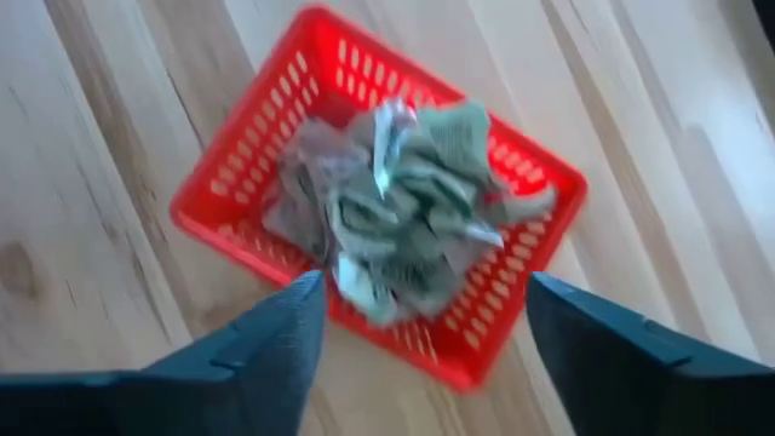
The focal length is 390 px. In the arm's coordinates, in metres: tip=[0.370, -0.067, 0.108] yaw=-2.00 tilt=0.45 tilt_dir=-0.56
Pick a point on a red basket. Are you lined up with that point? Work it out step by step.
Red basket: pixel (329, 74)
Going straight down, the gripper lands at: (404, 271)
Offset right in the image ≈ -0.039 m
Offset up in the image ≈ 0.101 m
Image right, in the arm's axes = (cos(yaw), sin(yaw)) = (cos(-2.00), sin(-2.00)) = (-0.416, -0.909)
Image up, in the arm's axes = (-sin(yaw), cos(yaw)) = (0.909, -0.416)
Move = offset right · image right + offset up · image up = -0.039 · (-0.416, -0.909) + 0.101 · (0.909, -0.416) = (0.108, -0.007) m
Goal = tip + move = (0.370, -0.067) + (0.108, -0.007) = (0.478, -0.074) m
Distance to move = √(0.108² + (-0.007)²) = 0.108 m
Lined up (within 0.02 m)? 0.108 ≥ 0.02, so no
